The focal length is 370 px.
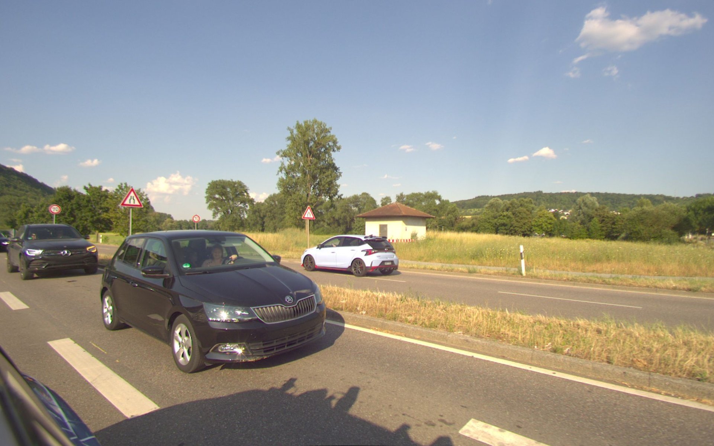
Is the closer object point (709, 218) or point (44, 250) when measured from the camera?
point (44, 250)

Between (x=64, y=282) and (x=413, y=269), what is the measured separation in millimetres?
10311

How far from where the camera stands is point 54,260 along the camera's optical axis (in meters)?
11.4

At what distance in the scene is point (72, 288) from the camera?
9.39 meters

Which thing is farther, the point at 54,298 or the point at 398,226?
the point at 398,226

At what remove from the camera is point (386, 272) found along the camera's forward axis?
11943mm

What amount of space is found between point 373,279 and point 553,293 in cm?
534

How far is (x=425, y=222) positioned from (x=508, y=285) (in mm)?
30020

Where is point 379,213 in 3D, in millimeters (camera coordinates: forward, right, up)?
(39917, 2970, 861)

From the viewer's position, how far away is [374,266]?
12.3m

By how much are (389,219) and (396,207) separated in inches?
78.5

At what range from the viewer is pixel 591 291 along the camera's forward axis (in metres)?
10.3

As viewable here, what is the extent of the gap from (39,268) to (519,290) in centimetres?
1396

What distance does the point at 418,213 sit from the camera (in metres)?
40.9

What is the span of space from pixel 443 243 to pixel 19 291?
28.7 meters

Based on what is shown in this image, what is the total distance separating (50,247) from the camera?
11328 mm

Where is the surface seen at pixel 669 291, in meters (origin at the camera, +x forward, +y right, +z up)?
(10.11, 8.66, -1.86)

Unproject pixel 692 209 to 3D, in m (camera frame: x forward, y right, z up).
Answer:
(70.30, 64.57, 2.20)

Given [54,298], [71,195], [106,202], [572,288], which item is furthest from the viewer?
[71,195]

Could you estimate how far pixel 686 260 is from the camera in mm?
17100

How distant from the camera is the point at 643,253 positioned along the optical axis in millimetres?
17295

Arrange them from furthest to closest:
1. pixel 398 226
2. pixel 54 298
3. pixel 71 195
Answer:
pixel 71 195
pixel 398 226
pixel 54 298

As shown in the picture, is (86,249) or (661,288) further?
(86,249)
